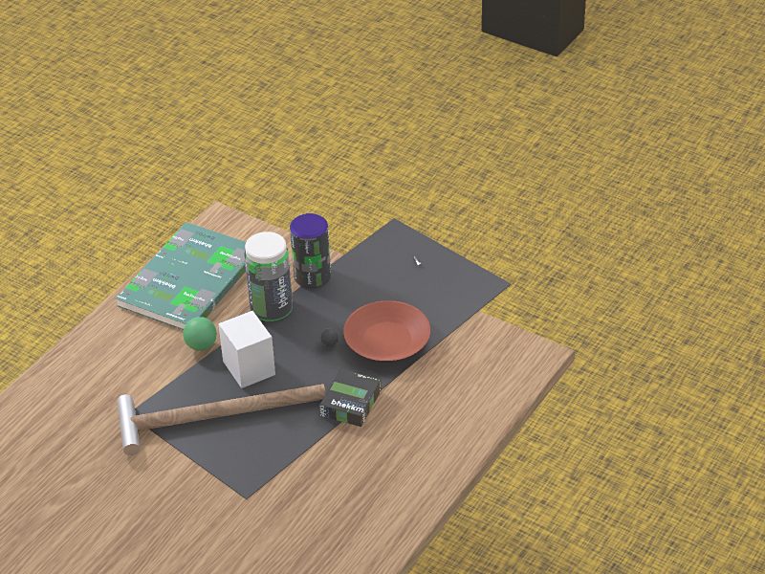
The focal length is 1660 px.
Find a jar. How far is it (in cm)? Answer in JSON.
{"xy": [268, 275], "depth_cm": 277.5}
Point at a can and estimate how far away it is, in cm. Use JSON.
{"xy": [310, 250], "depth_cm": 284.8}
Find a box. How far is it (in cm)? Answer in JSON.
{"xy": [350, 397], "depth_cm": 267.7}
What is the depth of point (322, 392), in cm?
269.5
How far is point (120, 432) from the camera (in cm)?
265.0
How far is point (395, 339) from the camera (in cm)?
280.7
